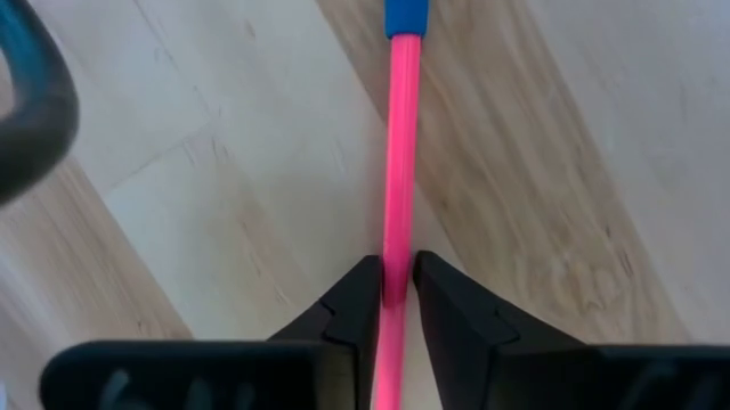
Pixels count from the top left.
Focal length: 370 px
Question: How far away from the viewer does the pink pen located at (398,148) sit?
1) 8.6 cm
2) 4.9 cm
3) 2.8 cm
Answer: 1)

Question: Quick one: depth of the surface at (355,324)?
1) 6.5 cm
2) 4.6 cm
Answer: 1)

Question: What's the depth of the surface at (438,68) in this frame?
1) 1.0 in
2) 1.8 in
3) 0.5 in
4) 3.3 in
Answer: 4)

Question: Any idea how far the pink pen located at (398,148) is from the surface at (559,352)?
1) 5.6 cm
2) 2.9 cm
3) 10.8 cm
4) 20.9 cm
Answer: 1)

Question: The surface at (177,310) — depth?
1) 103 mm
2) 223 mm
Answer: 1)

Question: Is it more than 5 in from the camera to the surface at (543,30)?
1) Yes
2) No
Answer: 2)

